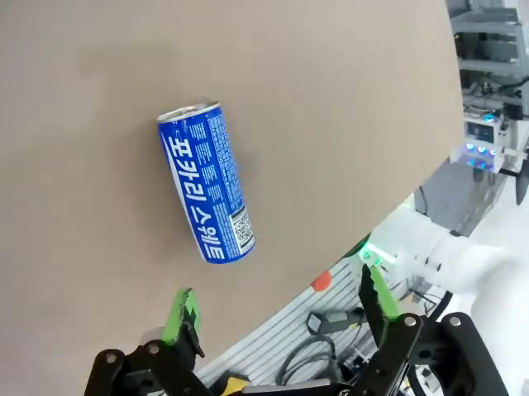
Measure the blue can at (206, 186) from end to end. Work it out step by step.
True size ≈ 14.0 cm
Edges: (187, 106), (225, 263)
Size in pixels = √((225 - 187)² + (263 - 106)²) = 162 px
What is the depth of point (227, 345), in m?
0.36
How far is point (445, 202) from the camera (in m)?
2.36
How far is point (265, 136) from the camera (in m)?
0.29
